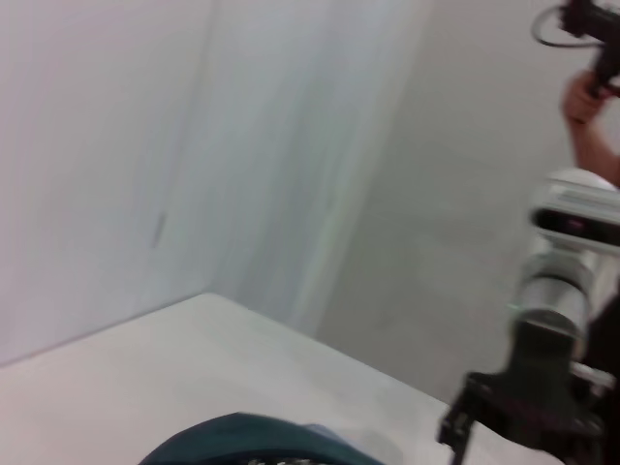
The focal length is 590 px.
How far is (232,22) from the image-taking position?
680 millimetres

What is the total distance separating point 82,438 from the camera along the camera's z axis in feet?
1.668

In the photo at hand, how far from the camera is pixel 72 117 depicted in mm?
504

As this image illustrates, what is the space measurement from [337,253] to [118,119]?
1.103 meters

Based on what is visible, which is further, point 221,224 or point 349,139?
point 349,139

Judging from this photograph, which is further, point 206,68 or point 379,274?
point 379,274

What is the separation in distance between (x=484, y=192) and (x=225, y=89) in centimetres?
102.7

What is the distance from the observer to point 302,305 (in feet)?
4.905

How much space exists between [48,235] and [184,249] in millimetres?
262

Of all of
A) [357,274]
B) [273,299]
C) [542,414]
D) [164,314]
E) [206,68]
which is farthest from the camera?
[357,274]

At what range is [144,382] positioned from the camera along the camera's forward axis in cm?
62.5

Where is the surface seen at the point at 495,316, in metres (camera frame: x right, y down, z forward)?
(0.517, 0.218, 1.597)

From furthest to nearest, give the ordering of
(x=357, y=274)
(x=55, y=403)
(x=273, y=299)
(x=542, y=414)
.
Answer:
(x=357, y=274) > (x=273, y=299) > (x=55, y=403) > (x=542, y=414)

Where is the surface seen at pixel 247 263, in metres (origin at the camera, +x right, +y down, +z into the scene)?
(-0.097, 0.048, 1.020)

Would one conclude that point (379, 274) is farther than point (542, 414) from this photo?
Yes

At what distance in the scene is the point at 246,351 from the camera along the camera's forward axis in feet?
2.572

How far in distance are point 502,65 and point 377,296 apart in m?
0.702

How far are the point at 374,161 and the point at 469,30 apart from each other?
41.0 centimetres

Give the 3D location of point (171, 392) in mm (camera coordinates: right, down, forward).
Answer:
(-138, 166, 624)

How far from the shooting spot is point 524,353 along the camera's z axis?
426mm

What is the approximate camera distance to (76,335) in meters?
0.640

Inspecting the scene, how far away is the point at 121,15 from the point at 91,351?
13.63 inches

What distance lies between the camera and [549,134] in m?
1.505
